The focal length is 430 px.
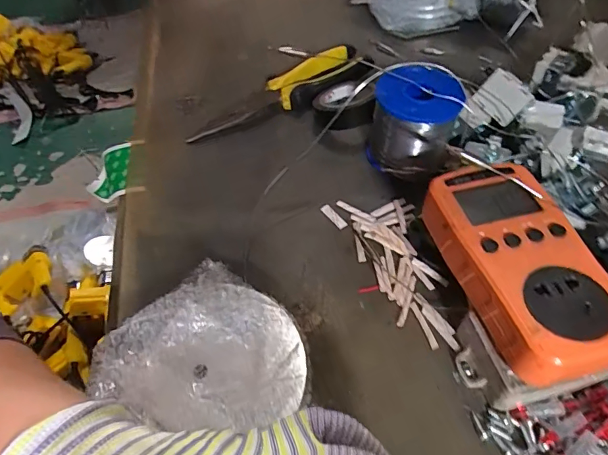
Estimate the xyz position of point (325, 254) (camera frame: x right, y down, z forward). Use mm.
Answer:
(16, 20, 318)

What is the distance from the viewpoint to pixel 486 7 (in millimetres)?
464

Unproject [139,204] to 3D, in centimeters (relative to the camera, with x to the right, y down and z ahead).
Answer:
(-13.0, -1.9, 34.5)

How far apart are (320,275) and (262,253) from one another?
4.5cm

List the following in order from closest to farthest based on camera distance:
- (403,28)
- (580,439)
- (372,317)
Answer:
1. (580,439)
2. (372,317)
3. (403,28)

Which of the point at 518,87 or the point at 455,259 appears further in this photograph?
the point at 518,87

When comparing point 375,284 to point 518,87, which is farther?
point 518,87

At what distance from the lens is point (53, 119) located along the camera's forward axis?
4.961 feet

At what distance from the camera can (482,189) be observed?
26.5 centimetres

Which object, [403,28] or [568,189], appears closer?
[568,189]

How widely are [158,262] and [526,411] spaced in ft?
0.832

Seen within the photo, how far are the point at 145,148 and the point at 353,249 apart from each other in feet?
0.670

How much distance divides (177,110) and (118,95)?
1.363 meters

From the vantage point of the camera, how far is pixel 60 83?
1517 millimetres

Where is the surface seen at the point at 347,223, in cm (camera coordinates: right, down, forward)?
(3.3, -0.3, 33.2)

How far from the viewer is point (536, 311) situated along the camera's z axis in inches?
8.37

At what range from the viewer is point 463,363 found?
0.262 meters

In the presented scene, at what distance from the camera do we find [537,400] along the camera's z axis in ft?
0.794

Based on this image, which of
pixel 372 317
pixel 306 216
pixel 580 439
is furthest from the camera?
pixel 306 216

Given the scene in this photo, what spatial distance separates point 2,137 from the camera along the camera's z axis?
4.789ft

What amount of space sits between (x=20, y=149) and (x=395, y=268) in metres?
1.539

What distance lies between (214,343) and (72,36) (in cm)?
171.9

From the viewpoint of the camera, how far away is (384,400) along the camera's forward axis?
0.254m
